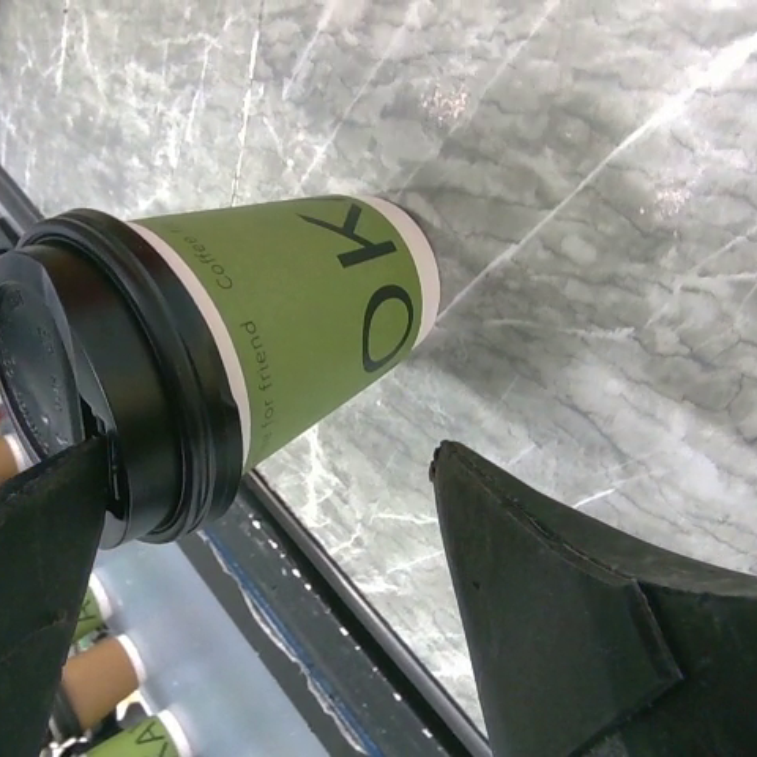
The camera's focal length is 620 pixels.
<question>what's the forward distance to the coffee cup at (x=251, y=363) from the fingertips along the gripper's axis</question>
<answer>0.5 inches</answer>
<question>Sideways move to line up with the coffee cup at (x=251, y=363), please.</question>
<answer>Left 0.2 inches</answer>
